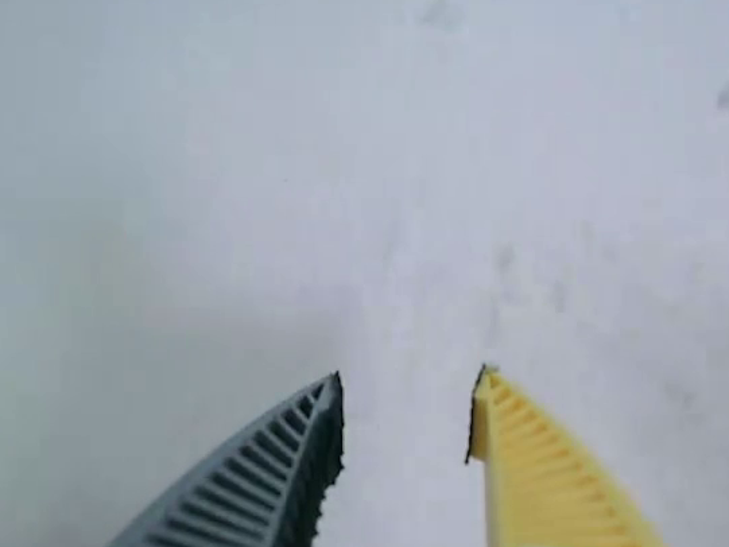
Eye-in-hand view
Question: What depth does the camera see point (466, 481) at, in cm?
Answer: Roughly 18.0 centimeters from the viewpoint.

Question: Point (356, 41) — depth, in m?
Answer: It's about 0.260 meters away.

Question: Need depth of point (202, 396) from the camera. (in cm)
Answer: Approximately 19.3 centimeters.

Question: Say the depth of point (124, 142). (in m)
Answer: Somewhere near 0.238 meters.

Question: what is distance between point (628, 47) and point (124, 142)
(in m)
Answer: My estimate is 0.210 meters.

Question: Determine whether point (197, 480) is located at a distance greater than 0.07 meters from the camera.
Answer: yep

